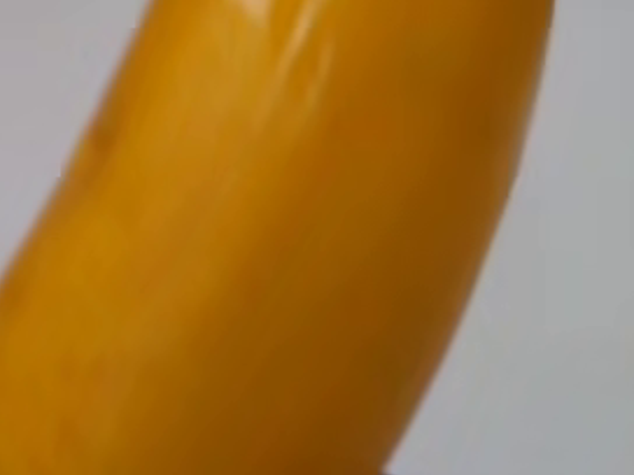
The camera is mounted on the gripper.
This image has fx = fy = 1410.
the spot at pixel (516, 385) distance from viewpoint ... 41.2 cm.
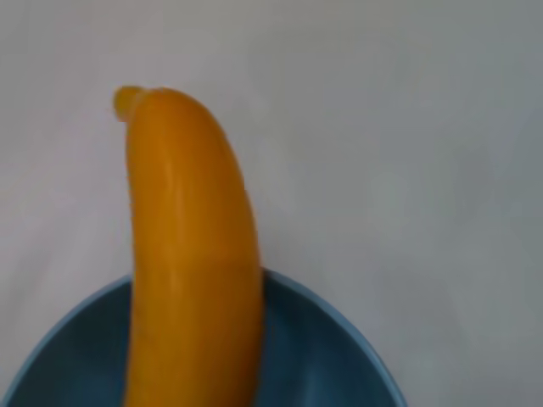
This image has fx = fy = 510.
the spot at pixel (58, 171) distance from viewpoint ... 31.9 cm.
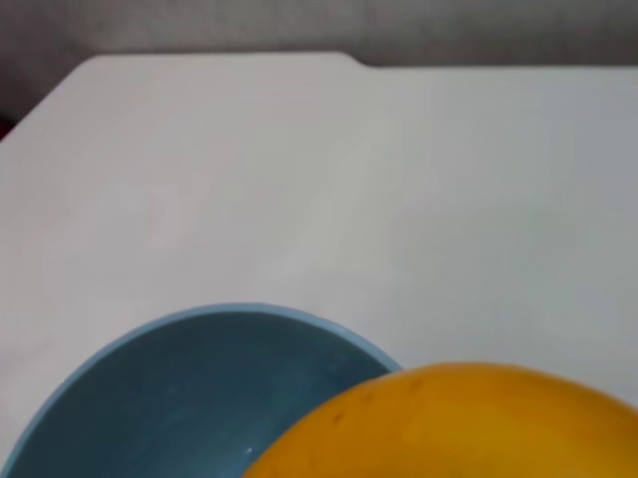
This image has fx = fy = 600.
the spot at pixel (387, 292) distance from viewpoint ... 38.1 cm.
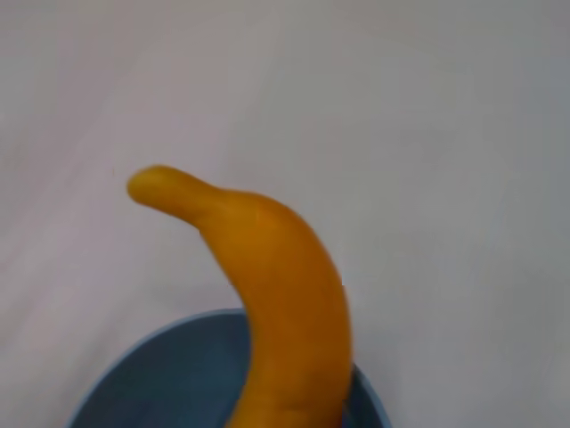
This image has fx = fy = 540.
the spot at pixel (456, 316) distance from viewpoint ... 30.9 cm.
